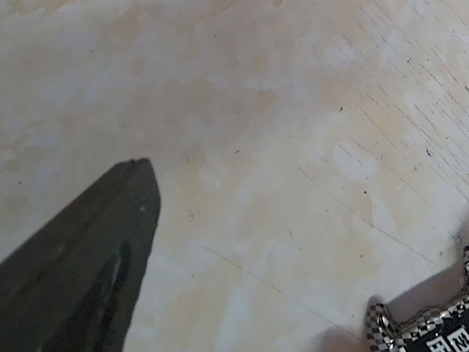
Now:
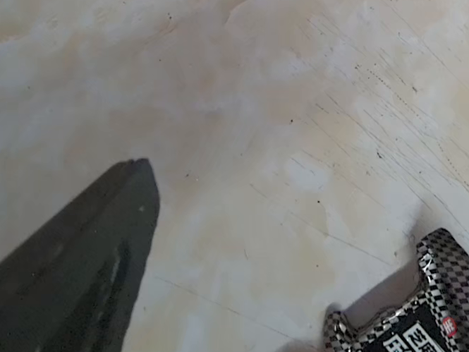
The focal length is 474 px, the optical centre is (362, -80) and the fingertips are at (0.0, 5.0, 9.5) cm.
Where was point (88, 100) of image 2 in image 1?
[146, 68]
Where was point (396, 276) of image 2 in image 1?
[441, 277]
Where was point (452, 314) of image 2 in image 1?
out of view
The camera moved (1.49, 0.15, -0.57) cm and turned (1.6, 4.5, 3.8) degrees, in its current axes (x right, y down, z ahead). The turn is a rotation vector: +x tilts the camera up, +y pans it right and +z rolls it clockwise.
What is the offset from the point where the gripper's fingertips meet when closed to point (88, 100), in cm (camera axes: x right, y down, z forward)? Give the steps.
Same point in image 1: (146, 68)
Lens distortion: small
With the camera's turn undone = (146, 68) rotated by (-1.6, -4.5, -3.8) degrees = (108, 105)
Shift in x = 108 − 88 = 20 px
Pixels from centre = 108 − 362 = -254 px
Depth = (focal length × move right − pixels from centre × move ahead) ÷ shift = (474 × 1.49 − (-254) × (-0.57)) ÷ 20 = (706.26 − 144.78) ÷ 20 = 561.48 ÷ 20 = 28.1 cm
Right of the camera ≈ -16.3 cm
Down from the camera ≈ 10.1 cm
Offset = (right, down, depth) − fingertips = (-16.3, 10.1, 28.1) − (0.0, 5.0, 9.5) = (-16.3, 5.1, 18.6) cm
Between the fingers? no
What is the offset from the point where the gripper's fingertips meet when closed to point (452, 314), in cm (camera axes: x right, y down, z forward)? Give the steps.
Same point in image 1: out of view, so can't triangulate
Estimated depth ≈ 23.0 cm
Right of the camera ≈ 4.4 cm
Down from the camera ≈ 18.0 cm
Offset = (right, down, depth) − fingertips = (4.4, 18.0, 23.0) − (0.0, 5.0, 9.5) = (4.4, 13.0, 13.5) cm
Between the fingers? no
